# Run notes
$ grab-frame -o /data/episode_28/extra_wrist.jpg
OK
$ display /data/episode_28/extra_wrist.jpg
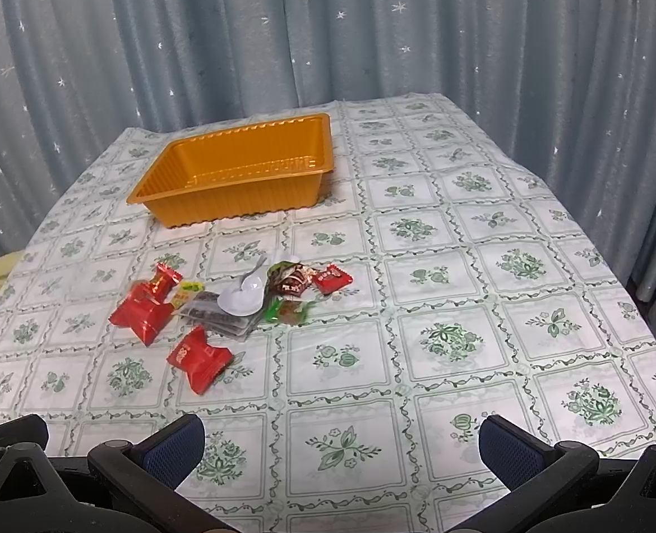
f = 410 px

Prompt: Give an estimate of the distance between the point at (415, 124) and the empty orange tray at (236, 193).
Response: 0.393 m.

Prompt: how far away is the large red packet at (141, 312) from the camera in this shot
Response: 0.398 m.

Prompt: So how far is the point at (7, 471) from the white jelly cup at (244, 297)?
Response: 0.334 m.

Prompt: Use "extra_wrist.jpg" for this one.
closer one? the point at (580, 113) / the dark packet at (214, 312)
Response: The dark packet at (214, 312).

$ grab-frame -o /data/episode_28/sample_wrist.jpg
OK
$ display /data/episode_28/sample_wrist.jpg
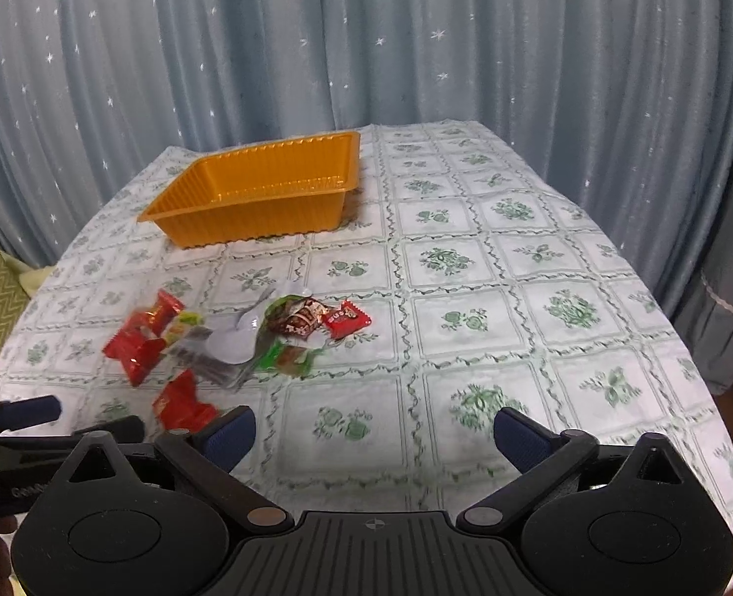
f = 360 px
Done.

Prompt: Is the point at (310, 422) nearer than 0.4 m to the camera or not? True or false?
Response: True.

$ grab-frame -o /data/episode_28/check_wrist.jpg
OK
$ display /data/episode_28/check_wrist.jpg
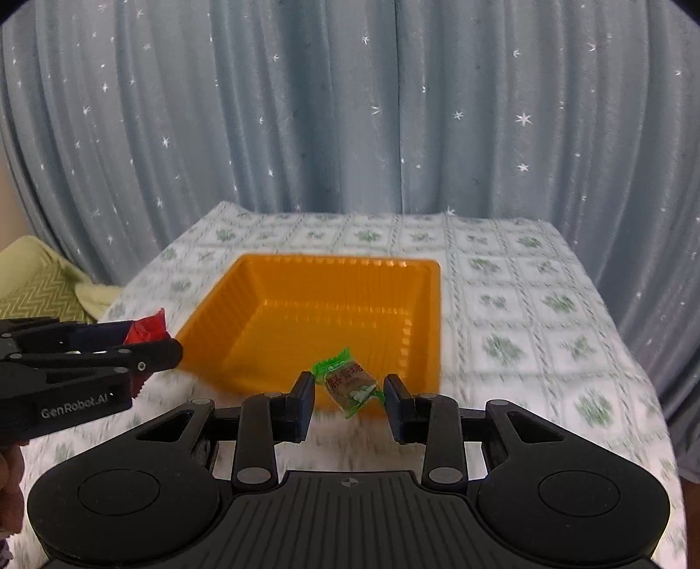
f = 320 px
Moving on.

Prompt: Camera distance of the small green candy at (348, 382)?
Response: 0.145 m.

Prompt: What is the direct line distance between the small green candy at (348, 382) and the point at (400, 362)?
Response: 0.221 m.

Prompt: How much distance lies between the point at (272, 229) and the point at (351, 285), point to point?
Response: 0.312 m.

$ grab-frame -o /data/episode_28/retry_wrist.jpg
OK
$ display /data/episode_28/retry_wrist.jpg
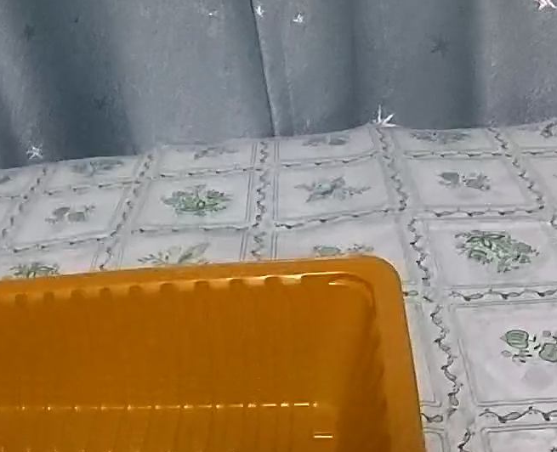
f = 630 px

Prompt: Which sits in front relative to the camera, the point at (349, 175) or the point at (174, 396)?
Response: The point at (174, 396).

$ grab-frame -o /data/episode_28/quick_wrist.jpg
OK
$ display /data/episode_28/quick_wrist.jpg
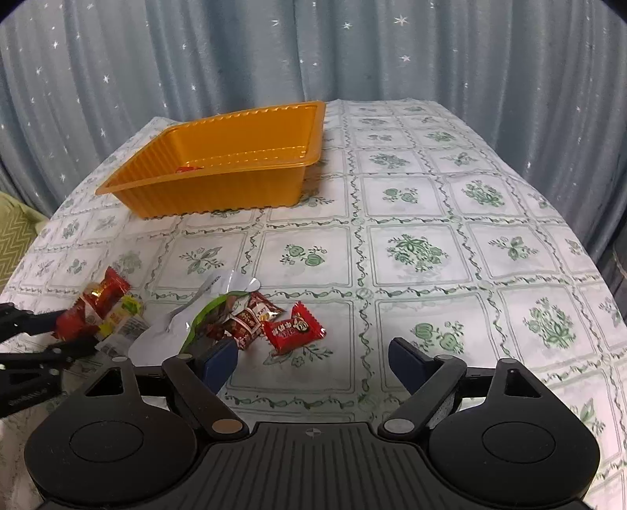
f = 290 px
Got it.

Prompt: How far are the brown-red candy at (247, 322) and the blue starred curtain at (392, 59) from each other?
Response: 0.695 m.

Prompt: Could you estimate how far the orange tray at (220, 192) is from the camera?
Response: 0.288 m.

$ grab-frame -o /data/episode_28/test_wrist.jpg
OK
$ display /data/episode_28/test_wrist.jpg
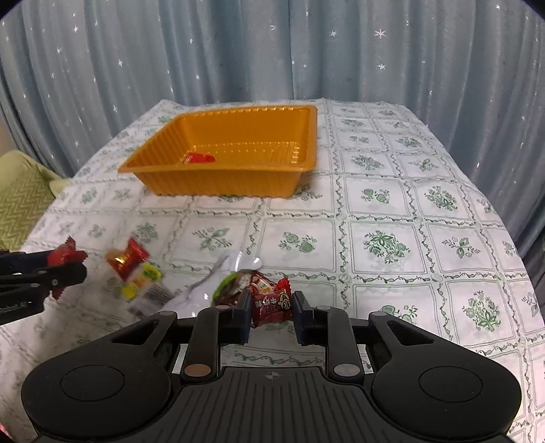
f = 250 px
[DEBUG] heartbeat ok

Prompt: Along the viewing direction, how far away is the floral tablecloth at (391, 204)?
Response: 0.306 m.

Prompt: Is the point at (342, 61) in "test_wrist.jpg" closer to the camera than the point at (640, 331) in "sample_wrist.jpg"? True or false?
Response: False.

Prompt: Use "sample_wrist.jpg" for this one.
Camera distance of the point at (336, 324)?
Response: 0.296 m.

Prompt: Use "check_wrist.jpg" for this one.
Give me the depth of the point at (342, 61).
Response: 0.481 m.

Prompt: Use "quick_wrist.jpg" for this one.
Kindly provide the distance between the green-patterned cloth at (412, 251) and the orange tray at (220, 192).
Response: 0.199 m.

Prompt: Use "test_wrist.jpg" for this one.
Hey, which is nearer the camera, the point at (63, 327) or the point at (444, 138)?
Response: The point at (63, 327).

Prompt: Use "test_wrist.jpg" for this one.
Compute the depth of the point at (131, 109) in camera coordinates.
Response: 0.749 m.

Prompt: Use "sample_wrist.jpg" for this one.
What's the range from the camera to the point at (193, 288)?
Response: 0.381 m.

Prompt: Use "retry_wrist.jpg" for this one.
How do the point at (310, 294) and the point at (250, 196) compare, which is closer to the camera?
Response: The point at (310, 294).

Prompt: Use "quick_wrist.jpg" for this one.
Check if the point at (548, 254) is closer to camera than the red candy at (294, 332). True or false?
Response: False.

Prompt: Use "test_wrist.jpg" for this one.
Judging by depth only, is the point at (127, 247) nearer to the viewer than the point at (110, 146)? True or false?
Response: True.

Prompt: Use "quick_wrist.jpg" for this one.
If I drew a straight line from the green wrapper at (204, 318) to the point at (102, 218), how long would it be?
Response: 0.321 m.

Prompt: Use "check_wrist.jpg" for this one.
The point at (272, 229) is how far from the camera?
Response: 0.654 m.

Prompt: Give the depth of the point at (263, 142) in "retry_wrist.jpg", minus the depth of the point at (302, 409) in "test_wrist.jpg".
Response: 0.508 m.

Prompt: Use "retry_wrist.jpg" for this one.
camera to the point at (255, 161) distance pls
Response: 0.517 m.

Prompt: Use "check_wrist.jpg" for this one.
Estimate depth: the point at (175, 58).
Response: 0.511 m.

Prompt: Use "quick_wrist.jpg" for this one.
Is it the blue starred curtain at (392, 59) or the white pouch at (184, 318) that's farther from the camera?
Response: The blue starred curtain.

